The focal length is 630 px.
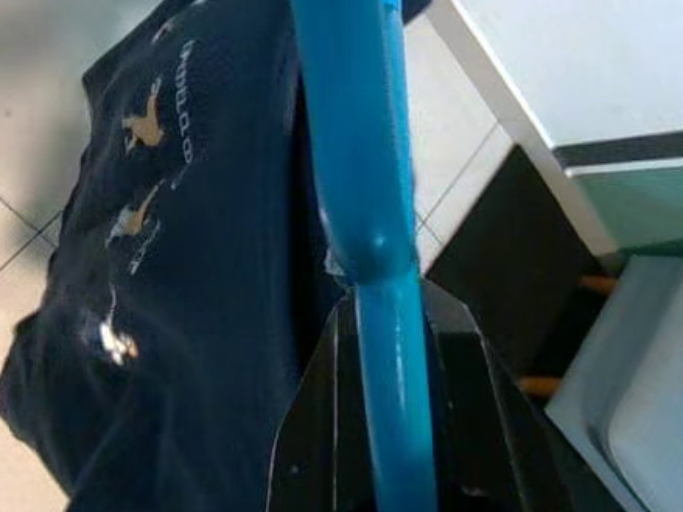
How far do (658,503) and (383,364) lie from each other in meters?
1.275

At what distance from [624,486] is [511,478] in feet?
4.326

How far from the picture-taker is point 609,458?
3.703ft

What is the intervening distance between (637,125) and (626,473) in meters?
0.611

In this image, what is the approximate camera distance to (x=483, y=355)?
0.270 feet

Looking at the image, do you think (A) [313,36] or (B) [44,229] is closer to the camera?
(A) [313,36]

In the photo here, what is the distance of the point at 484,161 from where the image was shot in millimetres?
1304

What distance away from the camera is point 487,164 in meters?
1.309

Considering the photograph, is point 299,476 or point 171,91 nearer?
point 299,476

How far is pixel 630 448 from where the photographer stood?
108.4 centimetres

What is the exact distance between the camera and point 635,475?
1106 millimetres

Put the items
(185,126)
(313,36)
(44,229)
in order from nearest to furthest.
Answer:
(313,36) → (185,126) → (44,229)

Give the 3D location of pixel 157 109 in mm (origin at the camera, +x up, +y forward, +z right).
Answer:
(77, 321, -96)

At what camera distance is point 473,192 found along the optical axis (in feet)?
4.241

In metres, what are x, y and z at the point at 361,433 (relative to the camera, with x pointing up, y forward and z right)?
(-0.019, 0.072, 0.002)

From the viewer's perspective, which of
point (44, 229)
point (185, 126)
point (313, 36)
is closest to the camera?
point (313, 36)

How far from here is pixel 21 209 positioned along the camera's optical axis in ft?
3.029

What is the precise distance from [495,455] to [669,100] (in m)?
1.158

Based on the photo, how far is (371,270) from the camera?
6.1 centimetres

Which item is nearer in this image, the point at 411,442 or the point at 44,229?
the point at 411,442

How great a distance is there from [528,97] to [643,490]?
2.440 feet

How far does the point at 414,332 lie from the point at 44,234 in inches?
39.12

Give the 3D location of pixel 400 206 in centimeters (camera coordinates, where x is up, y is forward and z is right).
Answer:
(0.5, 6.1, 0.6)
